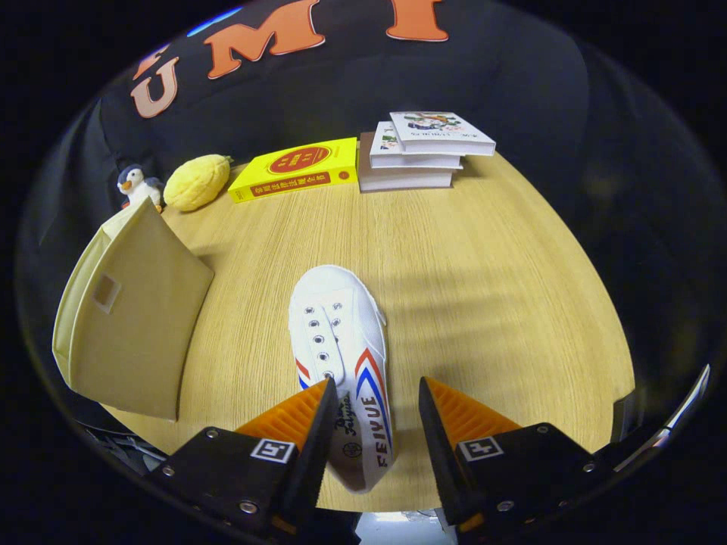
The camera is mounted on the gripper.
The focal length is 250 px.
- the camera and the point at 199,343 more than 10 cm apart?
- yes
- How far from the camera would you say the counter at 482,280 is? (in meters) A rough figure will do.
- approx. 0.26 m
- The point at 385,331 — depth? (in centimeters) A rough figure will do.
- approx. 24 cm
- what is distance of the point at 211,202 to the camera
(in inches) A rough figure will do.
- approx. 20 in
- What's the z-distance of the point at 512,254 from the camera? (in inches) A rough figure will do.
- approx. 11 in
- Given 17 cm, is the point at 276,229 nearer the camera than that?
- no
